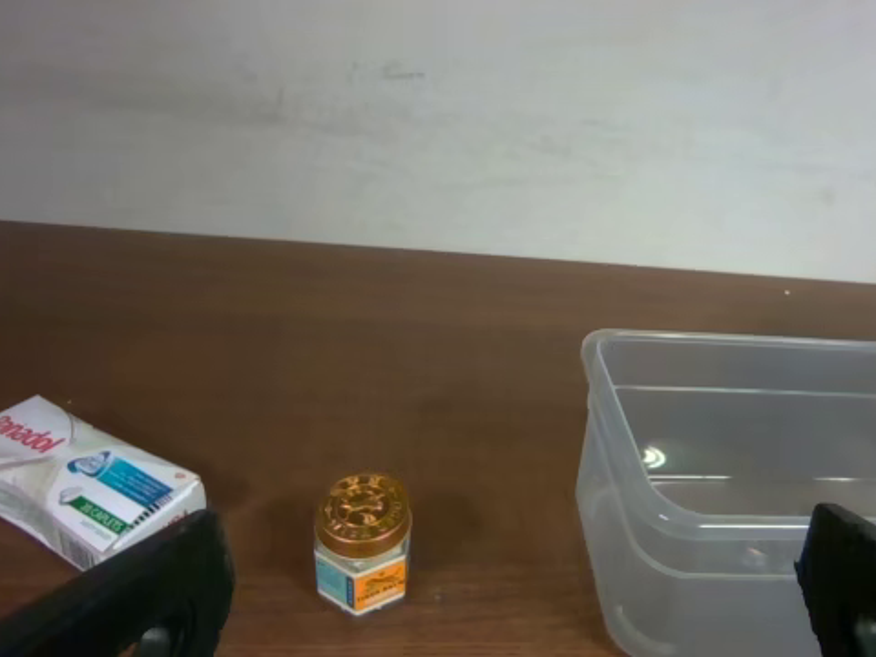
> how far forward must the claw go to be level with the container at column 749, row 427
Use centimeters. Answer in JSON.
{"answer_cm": 21.7}
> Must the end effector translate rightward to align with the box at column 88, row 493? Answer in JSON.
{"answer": false}
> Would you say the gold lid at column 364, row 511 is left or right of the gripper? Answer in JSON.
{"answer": "left"}
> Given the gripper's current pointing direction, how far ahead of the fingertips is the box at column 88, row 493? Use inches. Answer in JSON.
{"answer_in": 5.1}
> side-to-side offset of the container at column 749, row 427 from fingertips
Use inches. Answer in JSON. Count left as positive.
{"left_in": -5.3}
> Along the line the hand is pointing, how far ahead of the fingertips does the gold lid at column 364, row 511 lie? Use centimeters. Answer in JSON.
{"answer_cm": 11.7}
